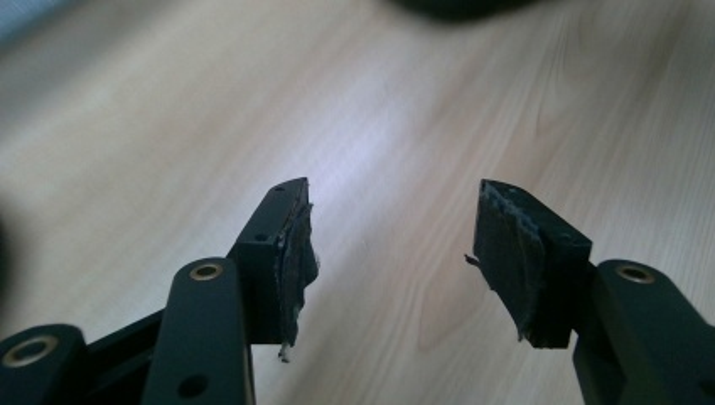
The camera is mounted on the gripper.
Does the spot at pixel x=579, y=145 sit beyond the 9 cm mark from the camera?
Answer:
Yes
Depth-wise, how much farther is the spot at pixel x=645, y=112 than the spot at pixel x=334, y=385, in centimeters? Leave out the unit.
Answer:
7.2
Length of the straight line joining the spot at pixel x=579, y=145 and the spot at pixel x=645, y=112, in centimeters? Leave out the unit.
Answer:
5.4
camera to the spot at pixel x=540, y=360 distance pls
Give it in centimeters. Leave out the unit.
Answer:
14.7
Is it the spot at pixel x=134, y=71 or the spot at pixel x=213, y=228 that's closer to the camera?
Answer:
spot at pixel x=213, y=228
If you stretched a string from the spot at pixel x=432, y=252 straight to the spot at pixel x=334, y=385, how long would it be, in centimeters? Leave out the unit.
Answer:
6.7
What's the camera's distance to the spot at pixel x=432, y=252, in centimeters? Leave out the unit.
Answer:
16.1
